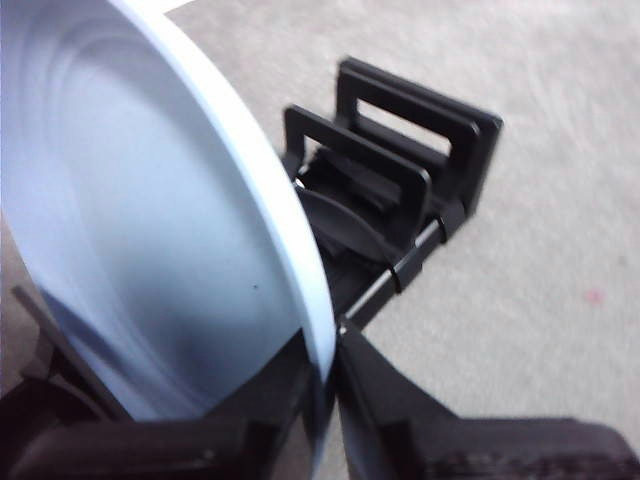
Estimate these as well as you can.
camera range to the blue plate at column 140, row 231: 6.3 inches
farther target (the spot at pixel column 281, row 383, the spot at pixel column 621, row 370): the spot at pixel column 621, row 370
camera depth of the spot at pixel column 278, row 54: 18.6 inches
